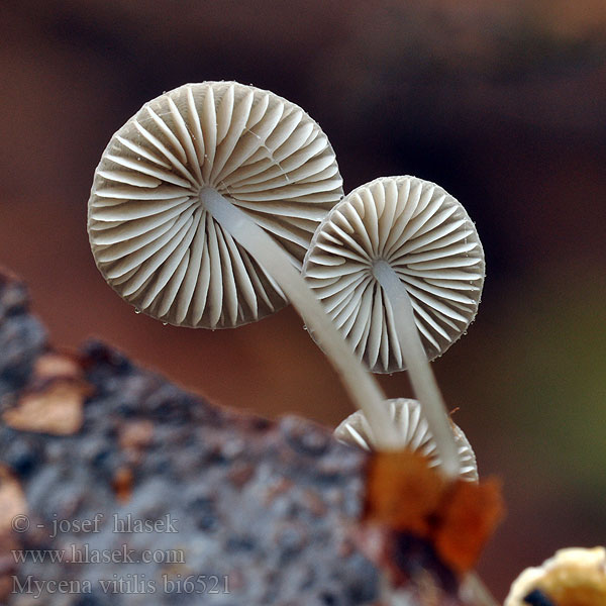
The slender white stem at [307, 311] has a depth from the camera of 49 mm.
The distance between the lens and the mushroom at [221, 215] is 52 mm.
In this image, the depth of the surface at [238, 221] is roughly 52 mm.
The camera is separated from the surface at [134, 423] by 36 mm.
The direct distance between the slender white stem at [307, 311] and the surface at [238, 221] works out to 6 mm.
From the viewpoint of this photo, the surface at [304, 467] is 36 mm away.
